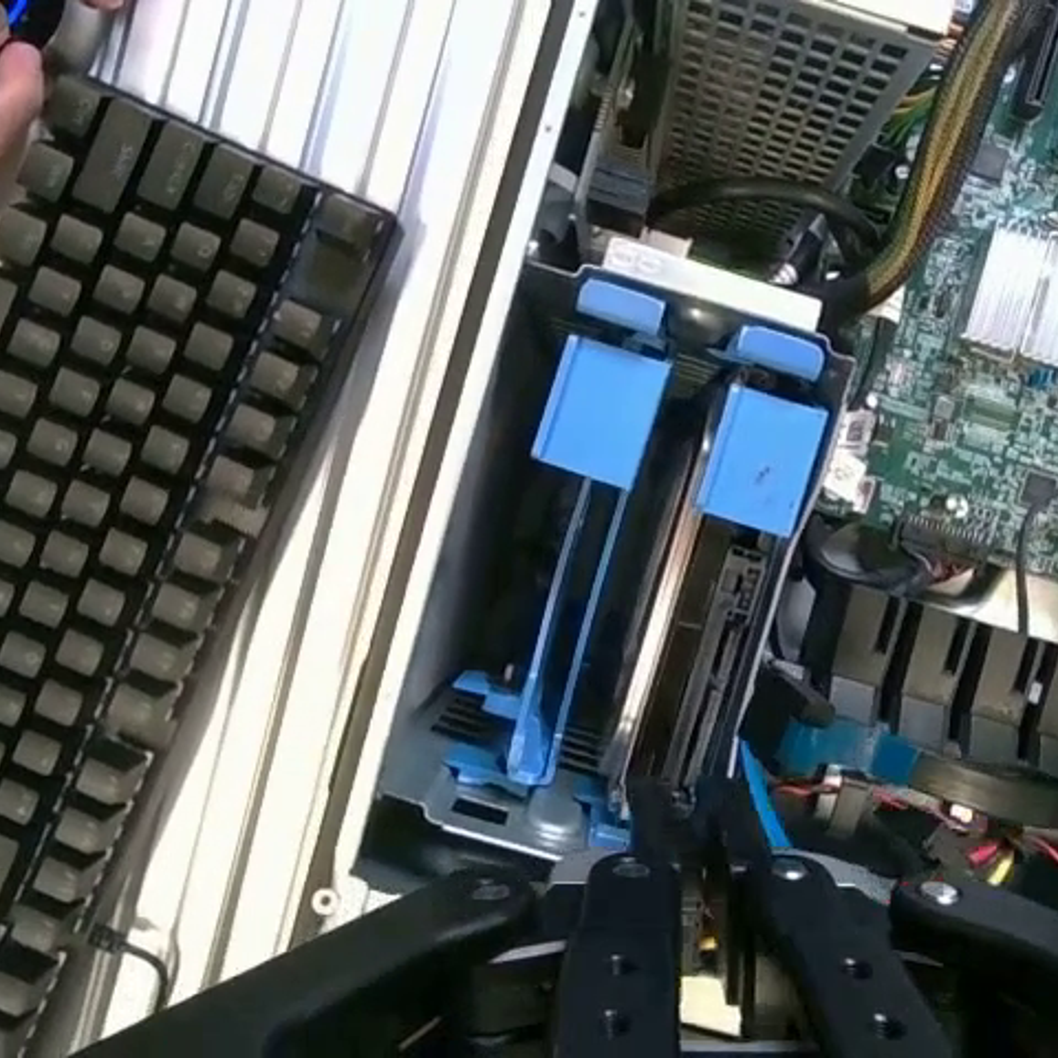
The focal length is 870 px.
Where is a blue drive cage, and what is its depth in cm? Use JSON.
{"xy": [662, 380], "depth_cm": 17.3}
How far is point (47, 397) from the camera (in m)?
0.298
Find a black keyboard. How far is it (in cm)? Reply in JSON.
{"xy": [133, 391], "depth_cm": 29.5}
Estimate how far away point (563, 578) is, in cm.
20.4
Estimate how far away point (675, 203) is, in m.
0.235
